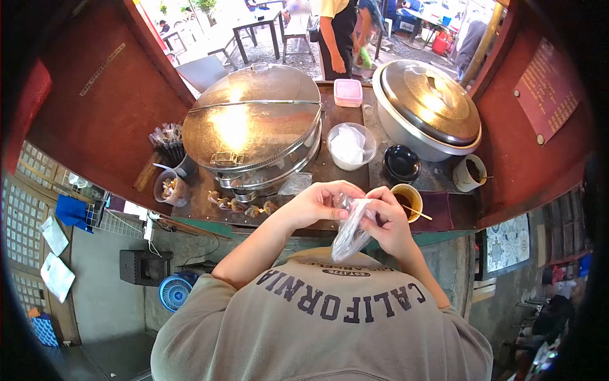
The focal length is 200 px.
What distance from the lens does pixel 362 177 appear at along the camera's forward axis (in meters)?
0.588

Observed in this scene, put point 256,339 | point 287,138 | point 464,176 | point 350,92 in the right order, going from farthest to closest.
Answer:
point 350,92
point 464,176
point 287,138
point 256,339

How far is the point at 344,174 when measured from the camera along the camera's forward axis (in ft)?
1.958

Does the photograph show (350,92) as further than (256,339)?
Yes

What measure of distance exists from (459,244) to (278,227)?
1014 mm

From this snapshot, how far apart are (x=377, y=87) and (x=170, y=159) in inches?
28.13

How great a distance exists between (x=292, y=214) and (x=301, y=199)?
0.028 meters

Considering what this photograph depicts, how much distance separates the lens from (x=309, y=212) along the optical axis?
0.314 m

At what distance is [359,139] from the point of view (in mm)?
532

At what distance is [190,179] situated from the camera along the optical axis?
639mm

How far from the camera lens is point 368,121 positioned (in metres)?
0.636

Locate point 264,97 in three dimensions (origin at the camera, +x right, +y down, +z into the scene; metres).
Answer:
(-0.103, -0.275, 0.467)

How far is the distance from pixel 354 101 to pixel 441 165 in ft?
1.303

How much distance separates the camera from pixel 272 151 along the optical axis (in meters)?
0.410

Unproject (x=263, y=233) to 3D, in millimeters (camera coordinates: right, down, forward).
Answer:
(-69, 58, 335)

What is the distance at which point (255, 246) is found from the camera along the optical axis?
33.3cm

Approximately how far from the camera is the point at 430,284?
28.9cm

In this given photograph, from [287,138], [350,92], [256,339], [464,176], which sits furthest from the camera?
[350,92]

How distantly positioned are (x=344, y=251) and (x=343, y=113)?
1.858 feet

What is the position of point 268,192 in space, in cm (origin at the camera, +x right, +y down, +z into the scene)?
(-10.3, -2.3, 57.8)

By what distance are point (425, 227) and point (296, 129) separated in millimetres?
465

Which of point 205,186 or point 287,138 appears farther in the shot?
point 205,186
